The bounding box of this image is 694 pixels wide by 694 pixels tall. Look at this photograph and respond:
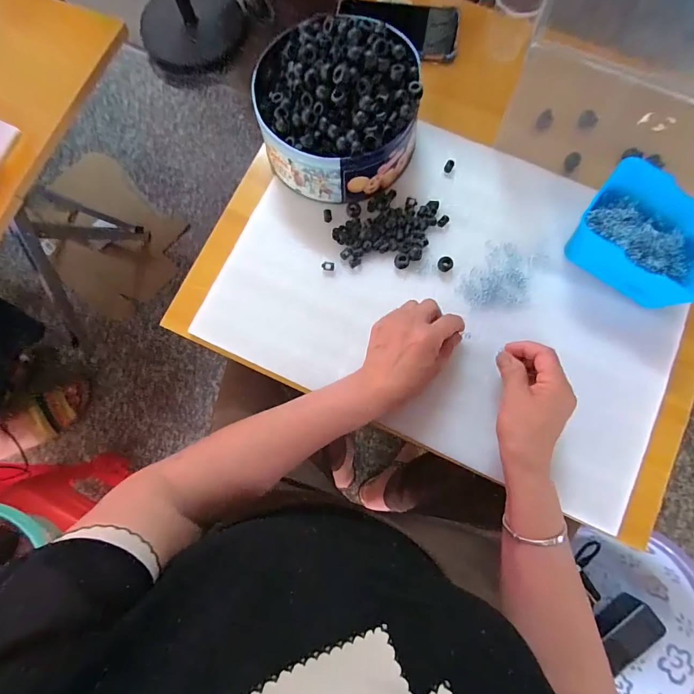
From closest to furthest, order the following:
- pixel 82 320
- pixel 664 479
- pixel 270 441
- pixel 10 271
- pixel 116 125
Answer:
pixel 270 441 < pixel 664 479 < pixel 10 271 < pixel 82 320 < pixel 116 125

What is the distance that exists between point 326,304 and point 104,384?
0.782m

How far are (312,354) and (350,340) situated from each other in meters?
0.049

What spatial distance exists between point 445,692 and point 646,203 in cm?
50.0

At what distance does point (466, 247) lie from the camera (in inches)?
18.06

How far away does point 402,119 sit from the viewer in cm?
41.3

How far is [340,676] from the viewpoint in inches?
6.96

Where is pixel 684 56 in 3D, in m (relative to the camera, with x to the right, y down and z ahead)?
(0.468, -0.401, 0.550)

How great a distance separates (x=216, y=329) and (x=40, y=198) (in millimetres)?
1018

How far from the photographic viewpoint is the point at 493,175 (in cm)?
48.0

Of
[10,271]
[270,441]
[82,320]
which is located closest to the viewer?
[270,441]

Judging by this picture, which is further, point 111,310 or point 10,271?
point 111,310

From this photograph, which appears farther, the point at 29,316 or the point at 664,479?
the point at 29,316

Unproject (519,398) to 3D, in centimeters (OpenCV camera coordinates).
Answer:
(16.4, 5.0, 35.3)

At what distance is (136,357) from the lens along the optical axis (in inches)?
37.99

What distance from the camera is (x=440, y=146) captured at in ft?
1.602

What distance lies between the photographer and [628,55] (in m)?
0.596

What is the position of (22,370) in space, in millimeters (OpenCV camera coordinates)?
(-734, 56, 838)

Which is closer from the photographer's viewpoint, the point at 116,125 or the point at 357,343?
the point at 357,343

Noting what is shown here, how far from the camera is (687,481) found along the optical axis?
86.0 centimetres

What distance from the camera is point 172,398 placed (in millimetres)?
945

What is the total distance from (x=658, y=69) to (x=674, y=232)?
1.085 ft
